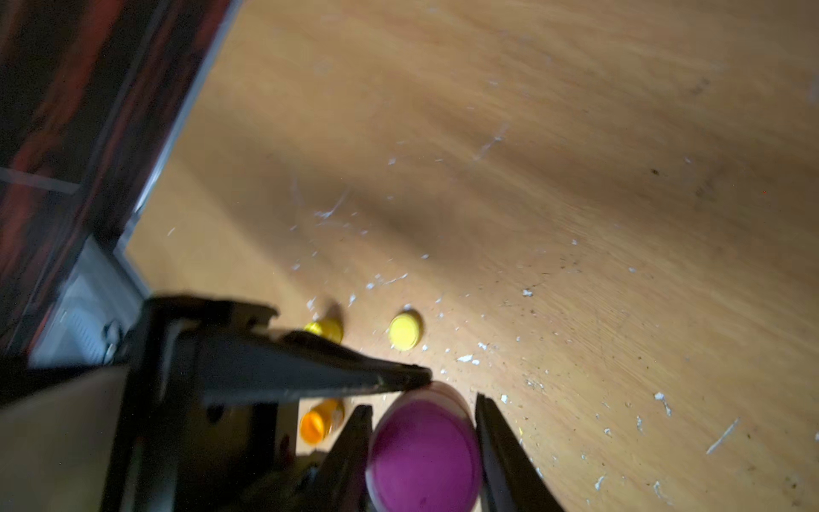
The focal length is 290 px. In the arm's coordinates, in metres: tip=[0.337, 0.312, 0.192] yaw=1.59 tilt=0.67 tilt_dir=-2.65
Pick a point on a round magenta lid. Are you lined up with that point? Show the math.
Round magenta lid: at (425, 452)
Spot straight below the gripper: (416, 416)
Gap right in the image ≈ 0.008 m
Gap up in the image ≈ -0.002 m
Image right, in the arm's axes = (cos(yaw), sin(yaw)) = (cos(1.59), sin(1.59)) = (-0.019, 1.000)
Image up, in the arm's axes = (-sin(yaw), cos(yaw)) = (-1.000, -0.019)
Move = gap right × image right + gap up × image up = 0.008 × (-0.019, 1.000) + (-0.002) × (-1.000, -0.019) = (0.002, 0.008) m
Target = tip + move = (0.337, 0.312) + (0.002, 0.008) = (0.339, 0.320) m
Length of the move = √(0.002² + 0.008²) = 0.008 m
Lined up (within 0.02 m)? 0.008 < 0.02, so yes
